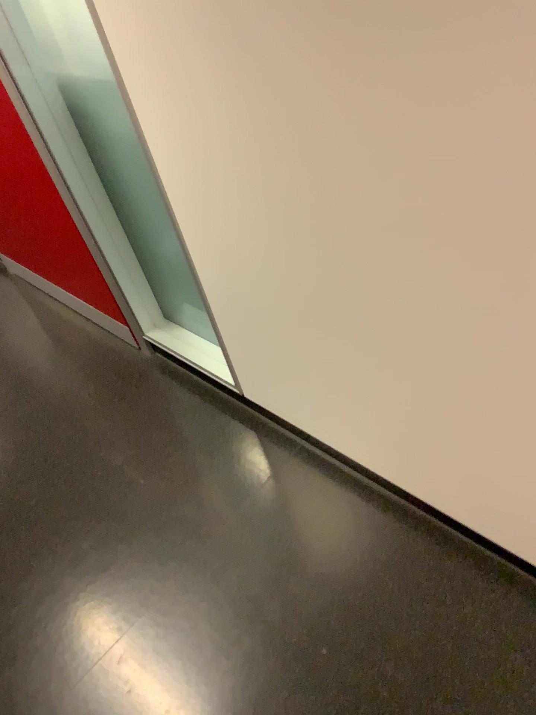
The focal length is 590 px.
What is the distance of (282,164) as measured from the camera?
88 cm

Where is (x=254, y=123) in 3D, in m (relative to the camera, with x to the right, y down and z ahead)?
(-0.02, -0.33, 0.86)

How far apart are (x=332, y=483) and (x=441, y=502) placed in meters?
0.30

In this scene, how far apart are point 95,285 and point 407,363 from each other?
1.26m

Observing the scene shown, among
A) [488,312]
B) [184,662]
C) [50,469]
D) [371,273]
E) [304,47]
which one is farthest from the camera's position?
[50,469]

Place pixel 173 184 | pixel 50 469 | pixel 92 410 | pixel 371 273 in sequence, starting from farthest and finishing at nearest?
pixel 92 410 → pixel 50 469 → pixel 173 184 → pixel 371 273

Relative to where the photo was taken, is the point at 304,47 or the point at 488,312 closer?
the point at 304,47

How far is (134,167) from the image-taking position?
4.60 feet

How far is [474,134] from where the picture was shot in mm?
626

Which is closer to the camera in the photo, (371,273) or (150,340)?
(371,273)

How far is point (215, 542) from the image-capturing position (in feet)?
4.57

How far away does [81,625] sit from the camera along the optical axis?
1.32 meters

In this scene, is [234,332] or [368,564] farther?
[234,332]

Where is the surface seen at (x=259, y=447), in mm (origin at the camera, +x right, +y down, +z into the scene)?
(-18, 256, 1561)

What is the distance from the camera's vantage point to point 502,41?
0.55 m

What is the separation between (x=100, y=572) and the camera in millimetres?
1401

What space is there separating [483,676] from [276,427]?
0.74 meters

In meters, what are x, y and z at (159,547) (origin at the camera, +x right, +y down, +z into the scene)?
(-0.26, 0.47, 1.41)

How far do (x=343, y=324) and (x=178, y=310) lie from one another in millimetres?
788

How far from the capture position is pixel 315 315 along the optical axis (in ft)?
3.55

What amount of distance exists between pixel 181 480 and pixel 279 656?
0.52 m

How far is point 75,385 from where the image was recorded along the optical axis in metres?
1.92

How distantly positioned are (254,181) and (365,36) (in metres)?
0.34
